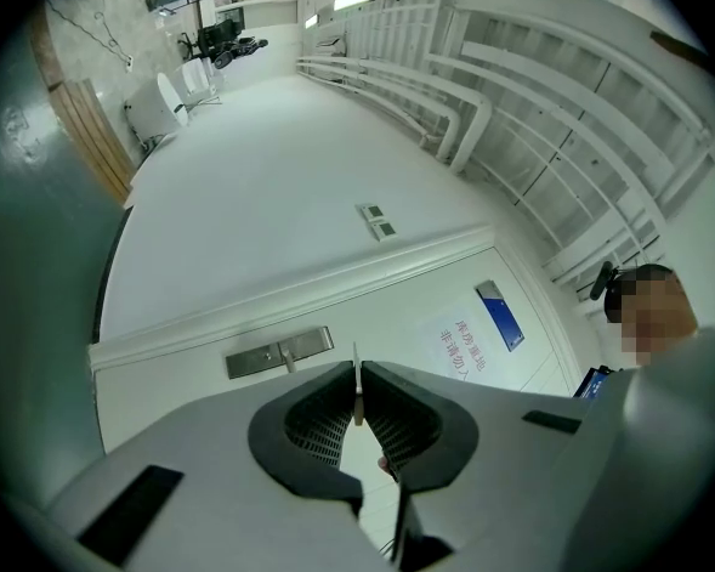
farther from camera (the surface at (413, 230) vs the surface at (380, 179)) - the surface at (380, 179)
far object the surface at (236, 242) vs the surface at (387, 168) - the surface at (387, 168)
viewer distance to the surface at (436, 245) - 69 cm
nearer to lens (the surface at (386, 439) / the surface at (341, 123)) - the surface at (386, 439)
